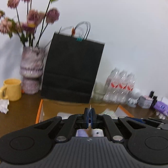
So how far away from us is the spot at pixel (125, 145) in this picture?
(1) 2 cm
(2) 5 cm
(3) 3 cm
(2) 5 cm
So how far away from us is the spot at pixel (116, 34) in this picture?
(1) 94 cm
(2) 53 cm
(2) 53 cm
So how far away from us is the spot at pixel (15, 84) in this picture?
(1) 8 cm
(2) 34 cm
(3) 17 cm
(2) 34 cm
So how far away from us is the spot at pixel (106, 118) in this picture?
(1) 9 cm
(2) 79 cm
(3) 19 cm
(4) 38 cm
(1) 9 cm
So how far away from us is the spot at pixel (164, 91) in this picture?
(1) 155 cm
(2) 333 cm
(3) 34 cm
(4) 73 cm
(4) 73 cm
